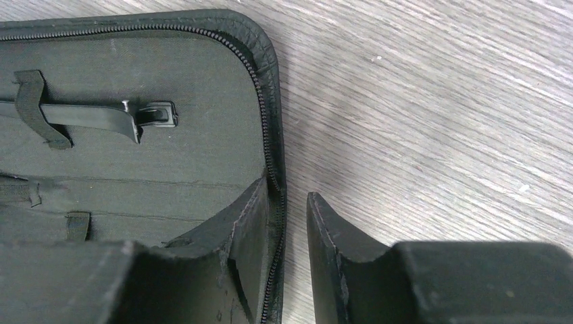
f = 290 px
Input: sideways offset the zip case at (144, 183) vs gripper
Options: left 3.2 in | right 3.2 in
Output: left 3.2 in
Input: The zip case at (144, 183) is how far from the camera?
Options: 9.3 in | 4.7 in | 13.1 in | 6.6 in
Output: 6.6 in
